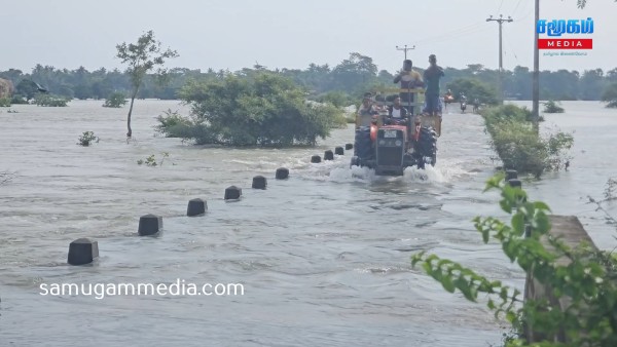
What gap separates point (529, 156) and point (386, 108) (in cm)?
551

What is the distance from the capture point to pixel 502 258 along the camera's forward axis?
12.9m

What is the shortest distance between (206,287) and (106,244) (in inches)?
133

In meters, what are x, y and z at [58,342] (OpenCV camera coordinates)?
(-2.04, 1.38, 8.37)

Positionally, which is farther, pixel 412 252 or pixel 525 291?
pixel 412 252

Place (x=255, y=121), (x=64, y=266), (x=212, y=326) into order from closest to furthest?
(x=212, y=326)
(x=64, y=266)
(x=255, y=121)

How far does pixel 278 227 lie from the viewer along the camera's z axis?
627 inches

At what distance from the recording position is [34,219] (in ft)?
55.2

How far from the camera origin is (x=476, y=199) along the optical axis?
20.7 metres

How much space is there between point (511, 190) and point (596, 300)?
2.01 feet

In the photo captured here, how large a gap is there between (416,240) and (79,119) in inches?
2650

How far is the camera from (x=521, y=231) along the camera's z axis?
3.85 meters

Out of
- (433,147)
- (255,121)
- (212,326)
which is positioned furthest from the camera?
(255,121)

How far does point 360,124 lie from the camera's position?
79.2 feet

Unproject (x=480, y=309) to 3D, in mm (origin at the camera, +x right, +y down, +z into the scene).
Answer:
(1669, 1320, 9945)

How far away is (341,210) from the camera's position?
18266 mm

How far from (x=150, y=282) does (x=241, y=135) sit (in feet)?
94.2

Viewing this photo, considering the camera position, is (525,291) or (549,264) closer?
(549,264)

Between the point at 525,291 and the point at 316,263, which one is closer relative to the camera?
the point at 525,291

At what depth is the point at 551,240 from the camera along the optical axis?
4.26 m

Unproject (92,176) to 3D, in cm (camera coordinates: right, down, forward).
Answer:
(-555, 7, 2631)

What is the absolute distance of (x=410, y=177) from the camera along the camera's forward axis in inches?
941

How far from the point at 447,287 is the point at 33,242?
10.9 m
